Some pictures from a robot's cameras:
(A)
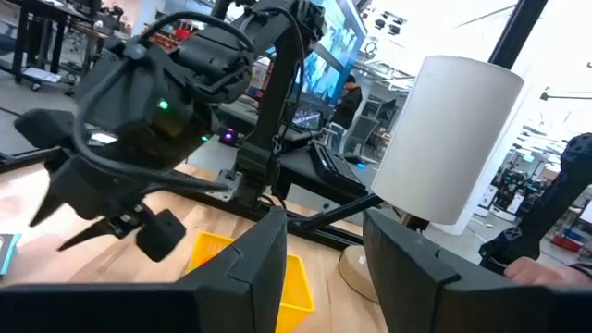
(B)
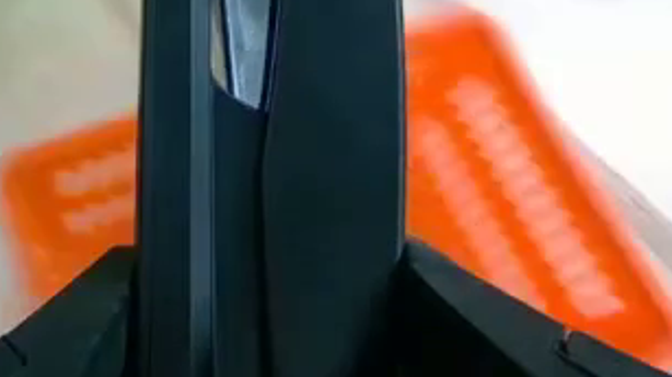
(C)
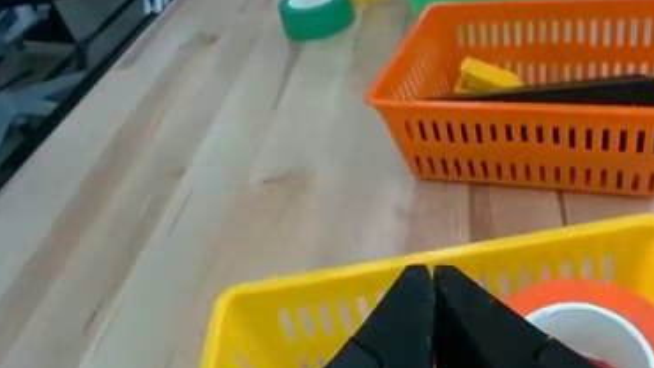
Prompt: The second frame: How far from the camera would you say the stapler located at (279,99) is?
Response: 4.0 inches

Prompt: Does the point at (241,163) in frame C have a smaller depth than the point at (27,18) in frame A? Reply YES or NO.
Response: YES

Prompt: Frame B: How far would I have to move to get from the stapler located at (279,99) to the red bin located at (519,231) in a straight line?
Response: 5.3 inches

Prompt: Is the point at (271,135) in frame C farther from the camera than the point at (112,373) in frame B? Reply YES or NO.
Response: YES

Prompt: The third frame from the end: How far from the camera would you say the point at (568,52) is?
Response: 146.2 inches

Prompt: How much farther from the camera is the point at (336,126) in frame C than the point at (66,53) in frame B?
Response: 5.4 inches

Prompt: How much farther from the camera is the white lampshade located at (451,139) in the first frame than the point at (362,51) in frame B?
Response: 13.7 inches

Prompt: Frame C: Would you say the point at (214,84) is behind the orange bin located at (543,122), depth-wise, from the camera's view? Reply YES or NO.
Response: YES

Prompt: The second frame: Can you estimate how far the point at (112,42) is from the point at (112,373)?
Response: 7.4 inches

